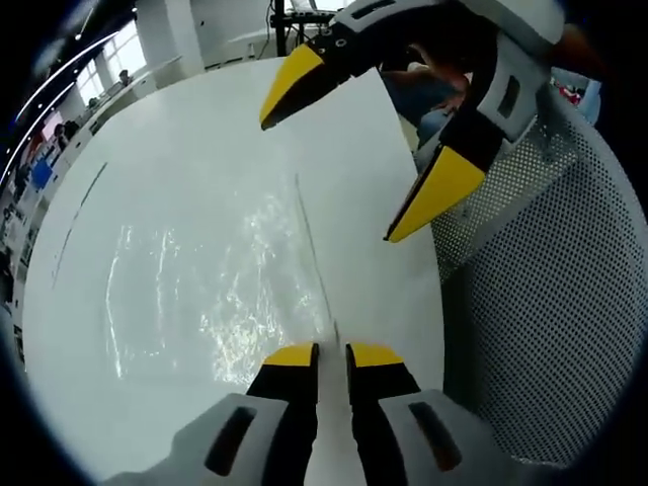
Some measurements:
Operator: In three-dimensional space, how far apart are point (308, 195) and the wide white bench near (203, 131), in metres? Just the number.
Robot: 0.230
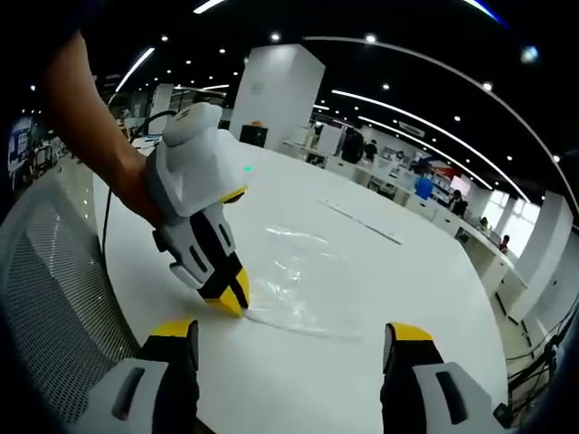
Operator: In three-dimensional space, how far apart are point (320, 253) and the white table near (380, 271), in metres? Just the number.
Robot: 0.136
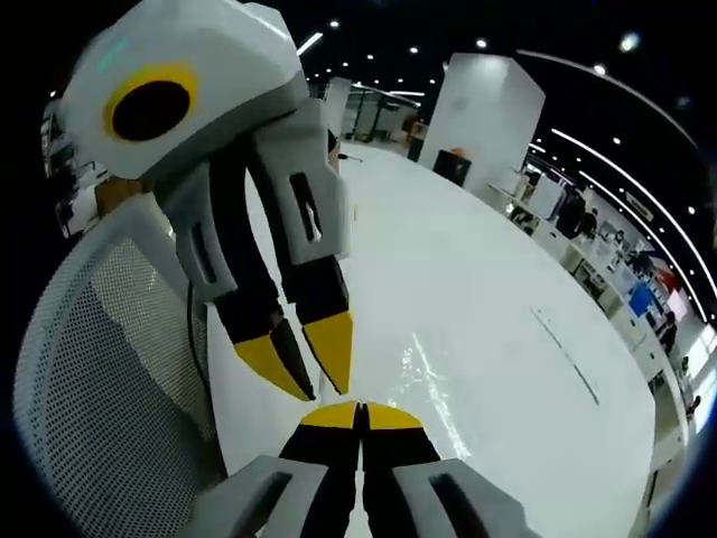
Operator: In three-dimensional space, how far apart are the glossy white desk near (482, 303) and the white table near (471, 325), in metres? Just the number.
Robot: 0.080
